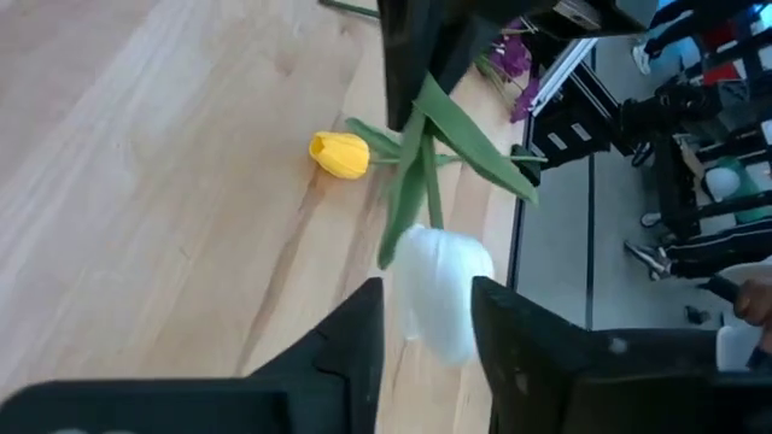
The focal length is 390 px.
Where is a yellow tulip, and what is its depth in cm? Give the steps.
Position in the image: (339, 150)
Edge pixels: (308, 151), (368, 158)
Apparent size = sqrt((368 - 308)^2 + (158 - 151)^2) = 60 px
Actual size ≈ 4.5 cm
Distance = focal length * actual size / apparent size = 390 * 4.5 / 60 = 29.2 cm
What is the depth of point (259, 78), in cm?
28.4
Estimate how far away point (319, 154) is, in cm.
28.5
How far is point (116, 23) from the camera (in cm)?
23.4
